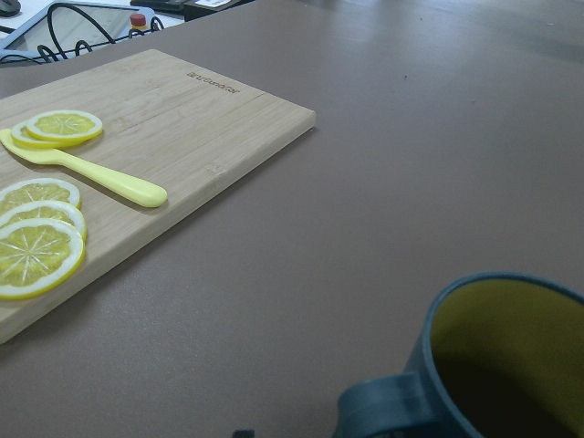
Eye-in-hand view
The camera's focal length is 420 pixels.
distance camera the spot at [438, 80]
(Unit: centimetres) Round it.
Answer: 56 cm
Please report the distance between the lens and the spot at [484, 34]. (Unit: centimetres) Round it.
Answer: 73 cm
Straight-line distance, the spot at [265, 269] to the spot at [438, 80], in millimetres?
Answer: 408 mm
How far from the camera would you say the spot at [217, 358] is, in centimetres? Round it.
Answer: 24 cm
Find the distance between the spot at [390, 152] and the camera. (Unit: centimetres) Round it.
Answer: 41 cm
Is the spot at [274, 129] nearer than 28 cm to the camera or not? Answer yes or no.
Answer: No
